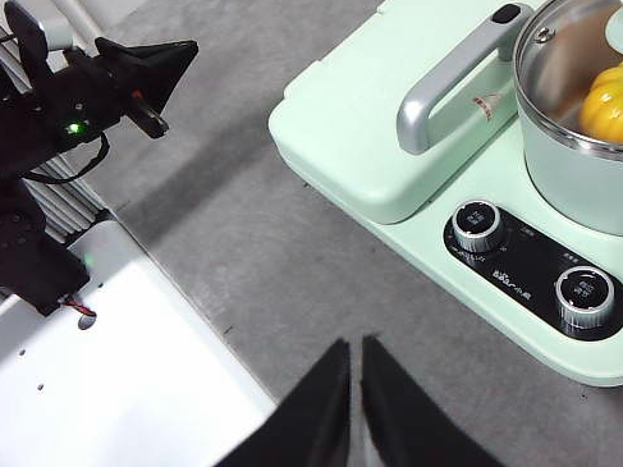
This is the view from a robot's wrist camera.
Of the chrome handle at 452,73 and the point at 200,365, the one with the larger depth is the point at 200,365.
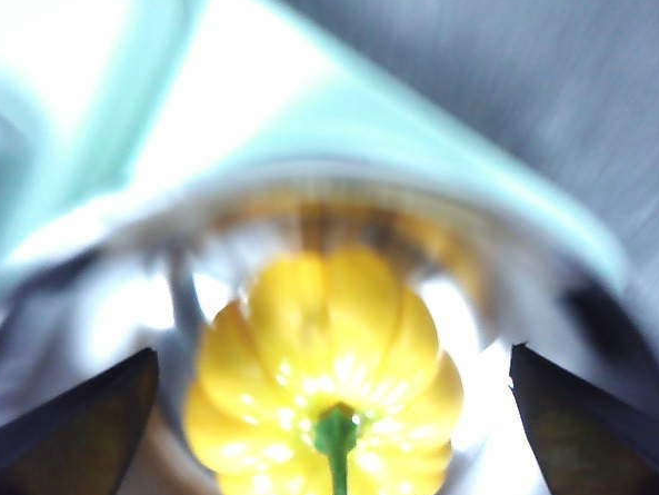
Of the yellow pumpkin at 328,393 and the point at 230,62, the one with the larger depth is the point at 230,62.
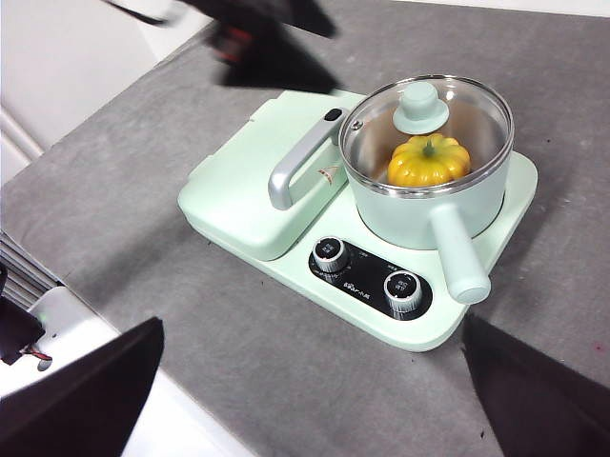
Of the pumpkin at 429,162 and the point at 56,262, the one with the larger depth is the point at 56,262.
